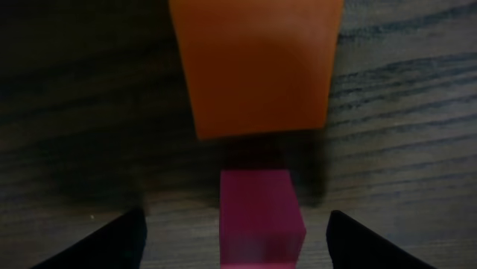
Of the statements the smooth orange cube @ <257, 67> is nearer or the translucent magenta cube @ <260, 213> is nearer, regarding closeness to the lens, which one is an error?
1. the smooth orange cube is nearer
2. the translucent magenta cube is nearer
2. the translucent magenta cube is nearer
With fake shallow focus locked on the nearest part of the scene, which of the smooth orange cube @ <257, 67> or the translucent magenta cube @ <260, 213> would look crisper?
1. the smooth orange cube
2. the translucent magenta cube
1. the smooth orange cube
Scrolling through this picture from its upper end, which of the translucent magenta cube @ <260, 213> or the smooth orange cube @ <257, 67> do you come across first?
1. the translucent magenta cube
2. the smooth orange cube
2. the smooth orange cube
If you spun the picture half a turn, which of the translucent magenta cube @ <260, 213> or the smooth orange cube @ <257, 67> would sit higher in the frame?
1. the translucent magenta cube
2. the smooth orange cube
1. the translucent magenta cube
